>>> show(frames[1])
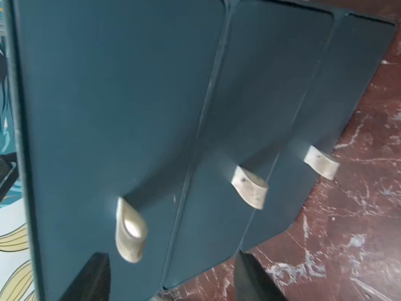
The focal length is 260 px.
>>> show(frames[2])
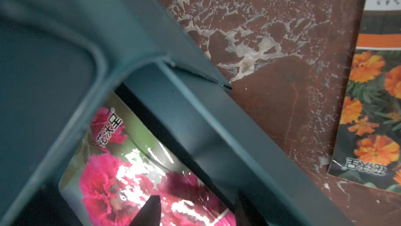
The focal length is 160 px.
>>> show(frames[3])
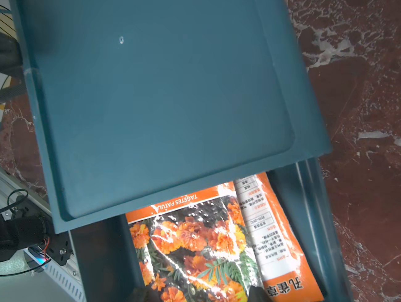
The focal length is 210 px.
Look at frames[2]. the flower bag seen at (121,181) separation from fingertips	56 millimeters
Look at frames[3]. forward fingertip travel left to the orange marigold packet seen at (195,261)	73 millimeters
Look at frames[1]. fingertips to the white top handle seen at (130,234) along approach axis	13 millimeters
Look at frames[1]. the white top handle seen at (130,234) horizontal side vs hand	left
